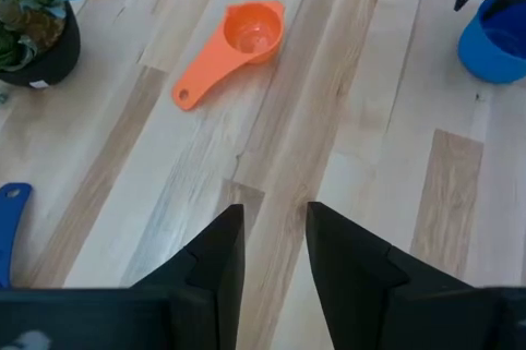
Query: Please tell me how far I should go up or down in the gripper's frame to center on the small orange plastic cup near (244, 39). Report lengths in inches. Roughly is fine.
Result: Up 2 in.
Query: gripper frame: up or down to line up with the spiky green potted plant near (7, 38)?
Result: Up.
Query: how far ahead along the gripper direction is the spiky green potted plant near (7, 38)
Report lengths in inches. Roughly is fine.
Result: Approximately 8 in.
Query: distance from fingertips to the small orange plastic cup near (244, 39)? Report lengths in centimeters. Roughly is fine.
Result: Approximately 29 cm.
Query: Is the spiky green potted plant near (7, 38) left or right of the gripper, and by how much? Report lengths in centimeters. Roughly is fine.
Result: Left 20 cm.
